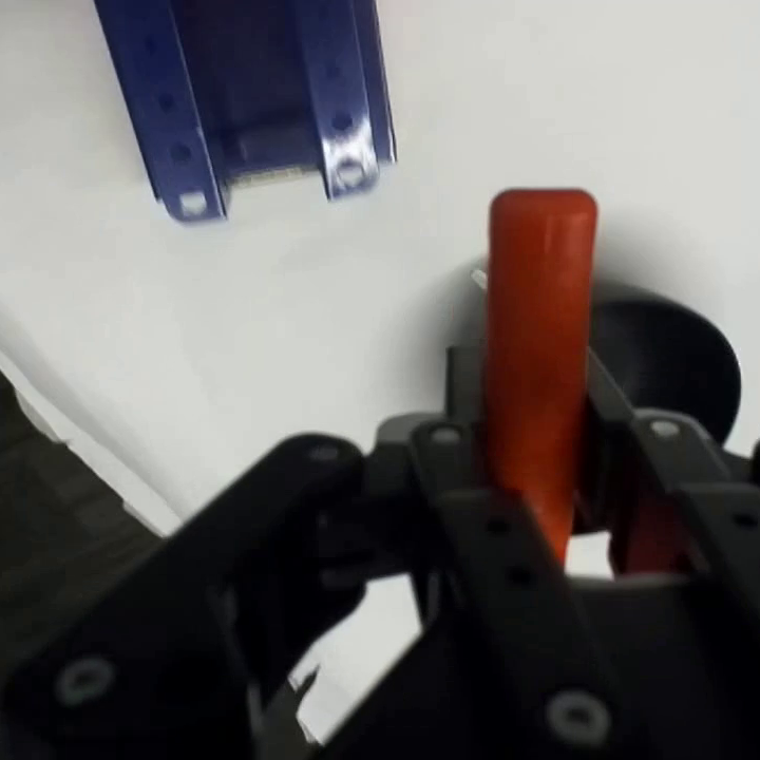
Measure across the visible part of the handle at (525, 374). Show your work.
Real size ≈ 1.8 cm
Edge pixels: (482, 372), (586, 378)
Size in the image = sqrt((586 - 482)^2 + (378 - 372)^2) = 104 px
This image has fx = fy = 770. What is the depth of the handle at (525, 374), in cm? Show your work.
Depth = focal length * real size / size in the image = 770 * 1.8 / 104 = 13.3 cm
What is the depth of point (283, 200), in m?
0.388
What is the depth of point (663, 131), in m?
0.390
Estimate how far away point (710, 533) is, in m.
0.094
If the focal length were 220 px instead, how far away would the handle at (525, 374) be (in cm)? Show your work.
Depth = focal length * real size / size in the image = 220 * 1.8 / 104 = 3.8 cm
